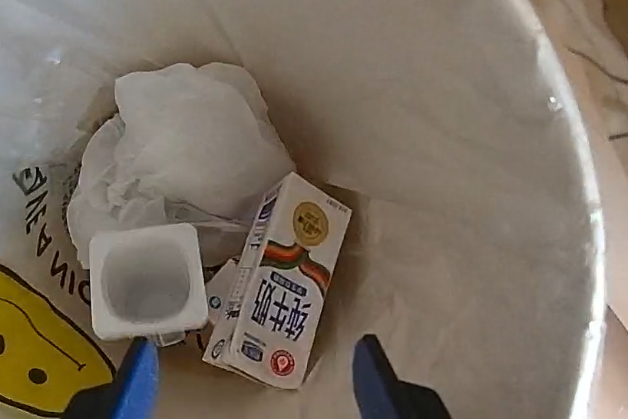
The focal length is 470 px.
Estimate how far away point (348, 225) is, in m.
0.29
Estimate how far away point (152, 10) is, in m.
0.20
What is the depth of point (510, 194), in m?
0.10
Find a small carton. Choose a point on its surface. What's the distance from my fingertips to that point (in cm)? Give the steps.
Where the fingertips would meet: pixel (257, 365), depth ≈ 12.9 cm
Small carton: pixel (264, 333), depth ≈ 25.2 cm
Forward = object depth − fingertip depth = 25.2 − 12.9 = 12.3 cm
Right of the fingertips ≈ 0.5 cm
Down from the fingertips ≈ 1.7 cm
Total distance = √(forward² + right² + down²) = √(12.3² + 0.5² + 1.7²) = 12.4 cm
